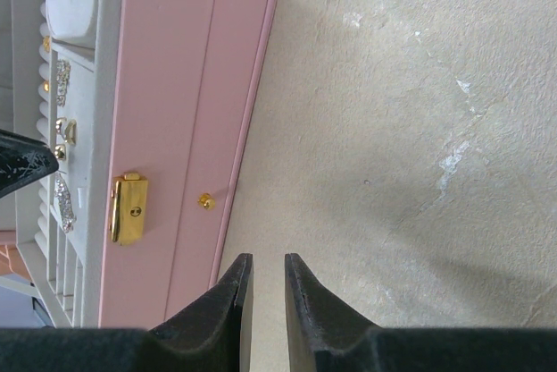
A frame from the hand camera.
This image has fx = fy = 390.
Find the true width of the gold latch.
[a] 15 millimeters
[b] 30 millimeters

[a]

distance from camera to the gold latch?
[a] 188 millimeters
[b] 129 millimeters

[a]

